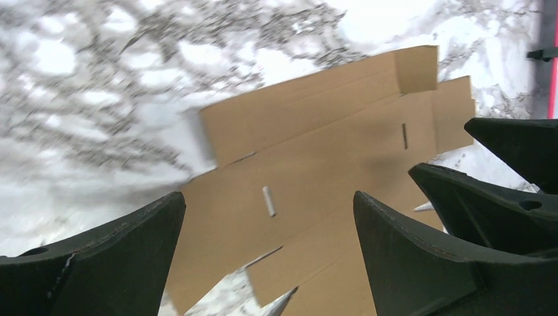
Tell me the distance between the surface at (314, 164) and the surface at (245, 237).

91mm.

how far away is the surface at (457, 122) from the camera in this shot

367mm.

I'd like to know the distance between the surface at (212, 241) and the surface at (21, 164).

133mm.

